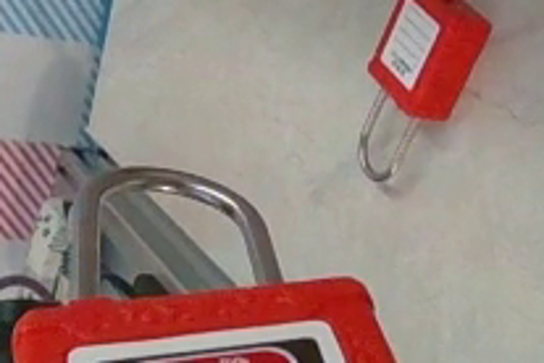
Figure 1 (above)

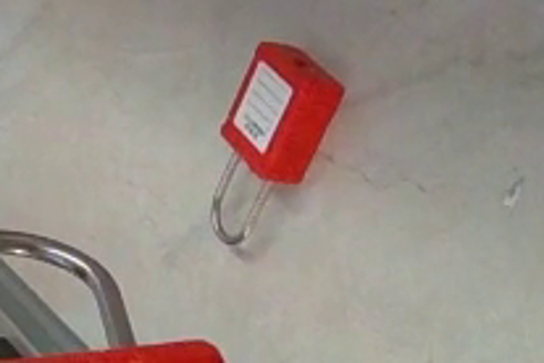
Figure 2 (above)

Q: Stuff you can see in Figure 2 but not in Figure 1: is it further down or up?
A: Up.
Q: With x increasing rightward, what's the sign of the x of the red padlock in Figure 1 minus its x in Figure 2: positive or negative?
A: Positive.
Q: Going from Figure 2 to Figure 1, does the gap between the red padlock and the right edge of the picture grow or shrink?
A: Shrink.
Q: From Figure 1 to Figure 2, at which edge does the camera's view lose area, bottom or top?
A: Bottom.
